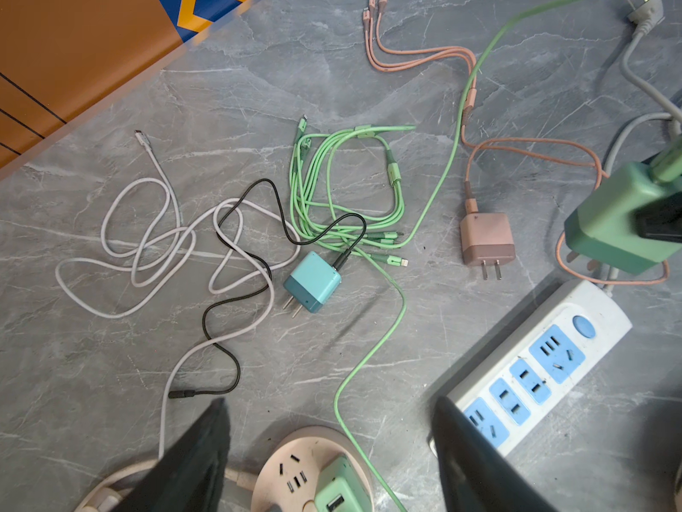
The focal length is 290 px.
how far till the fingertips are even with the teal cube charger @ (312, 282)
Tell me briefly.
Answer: 6.9 in from the fingertips.
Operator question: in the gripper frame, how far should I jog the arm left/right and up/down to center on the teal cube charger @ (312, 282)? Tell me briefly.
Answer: Shift 0.6 in left and 2.5 in down.
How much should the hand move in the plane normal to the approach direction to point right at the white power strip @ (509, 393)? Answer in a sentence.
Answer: It's 5.9 in right and 4.7 in down in the gripper's frame.
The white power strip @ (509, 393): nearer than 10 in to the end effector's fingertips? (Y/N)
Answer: Y.
